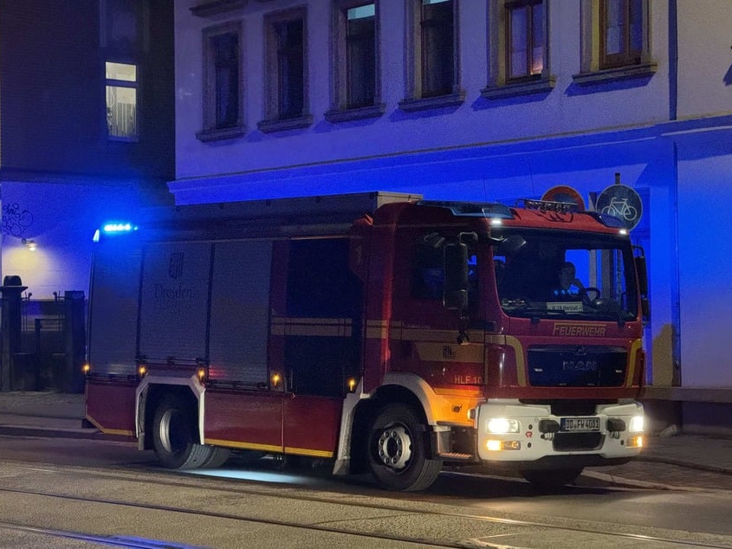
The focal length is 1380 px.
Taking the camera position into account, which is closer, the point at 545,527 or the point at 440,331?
the point at 545,527

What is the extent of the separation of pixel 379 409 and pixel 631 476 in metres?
3.11

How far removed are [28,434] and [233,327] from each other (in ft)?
26.6

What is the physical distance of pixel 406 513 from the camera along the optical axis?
1158 cm

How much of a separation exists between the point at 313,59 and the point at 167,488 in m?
12.6

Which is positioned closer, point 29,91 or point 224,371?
point 224,371

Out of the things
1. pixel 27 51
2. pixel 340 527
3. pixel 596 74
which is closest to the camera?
pixel 340 527

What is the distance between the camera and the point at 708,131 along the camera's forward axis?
1879 cm

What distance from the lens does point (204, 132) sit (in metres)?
26.6

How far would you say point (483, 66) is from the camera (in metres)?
21.6

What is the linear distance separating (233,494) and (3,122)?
21.4 m

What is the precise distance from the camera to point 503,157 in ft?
70.0

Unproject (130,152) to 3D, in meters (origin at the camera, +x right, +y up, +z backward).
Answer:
(-5.95, 3.08, -34.90)

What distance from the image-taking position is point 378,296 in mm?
13518

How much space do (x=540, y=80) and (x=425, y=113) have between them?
7.85 feet

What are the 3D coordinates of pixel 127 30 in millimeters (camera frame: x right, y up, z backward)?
(-5998, 6140, -34775)

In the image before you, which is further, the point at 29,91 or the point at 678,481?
the point at 29,91

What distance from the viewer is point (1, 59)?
32213 millimetres

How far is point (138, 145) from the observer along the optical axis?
115 feet

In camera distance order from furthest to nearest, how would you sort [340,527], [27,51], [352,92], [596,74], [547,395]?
[27,51] > [352,92] > [596,74] > [547,395] > [340,527]

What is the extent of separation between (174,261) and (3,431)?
25.3ft

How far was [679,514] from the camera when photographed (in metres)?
11.9

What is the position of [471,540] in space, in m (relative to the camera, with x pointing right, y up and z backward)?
(0.76, -1.92, -9.99)
